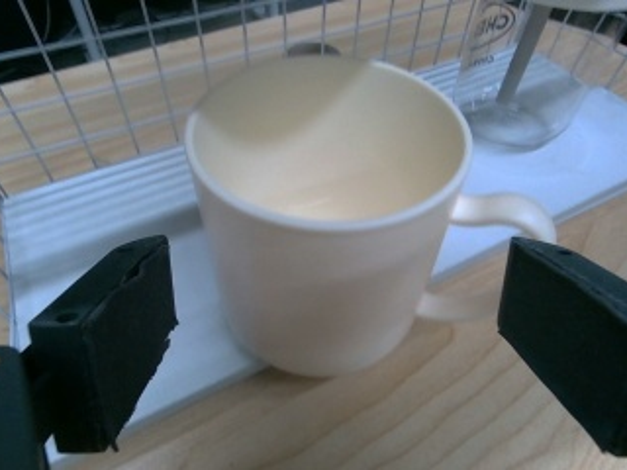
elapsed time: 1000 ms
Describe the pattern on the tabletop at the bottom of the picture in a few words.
light wood grain

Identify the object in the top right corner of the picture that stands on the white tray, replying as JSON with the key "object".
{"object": "clear glass container"}

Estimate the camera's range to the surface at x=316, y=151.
177 mm

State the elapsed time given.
1000 ms

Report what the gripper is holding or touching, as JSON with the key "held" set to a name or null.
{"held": null}

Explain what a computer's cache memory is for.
Cache memory keeps frequently used data close to the processor so it can be reached quickly.

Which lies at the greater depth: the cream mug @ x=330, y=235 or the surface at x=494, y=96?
The surface at x=494, y=96

